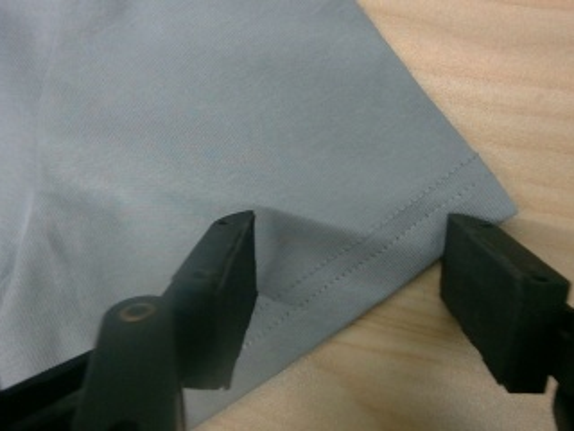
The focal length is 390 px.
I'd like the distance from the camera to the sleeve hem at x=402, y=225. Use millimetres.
109 mm.
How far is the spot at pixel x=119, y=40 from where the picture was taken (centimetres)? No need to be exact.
13 cm.
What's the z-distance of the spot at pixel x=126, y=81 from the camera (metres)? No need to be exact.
0.13 m.
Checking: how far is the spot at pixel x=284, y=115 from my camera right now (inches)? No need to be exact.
5 in.
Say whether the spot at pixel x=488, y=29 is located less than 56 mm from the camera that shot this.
No.
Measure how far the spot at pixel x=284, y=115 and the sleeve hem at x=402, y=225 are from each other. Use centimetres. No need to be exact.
5 cm.
